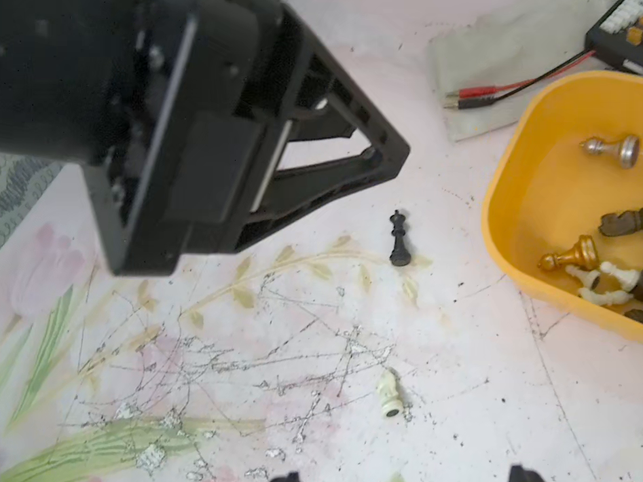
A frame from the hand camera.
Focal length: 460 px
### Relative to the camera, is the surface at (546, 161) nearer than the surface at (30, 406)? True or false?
true

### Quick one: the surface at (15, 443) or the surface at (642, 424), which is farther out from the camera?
surface at (15, 443)

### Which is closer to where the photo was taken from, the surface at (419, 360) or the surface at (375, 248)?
surface at (419, 360)

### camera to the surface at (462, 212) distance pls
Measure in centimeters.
37.8

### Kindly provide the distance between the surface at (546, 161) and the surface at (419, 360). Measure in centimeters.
18.5

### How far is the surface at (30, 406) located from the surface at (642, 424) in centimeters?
53.7

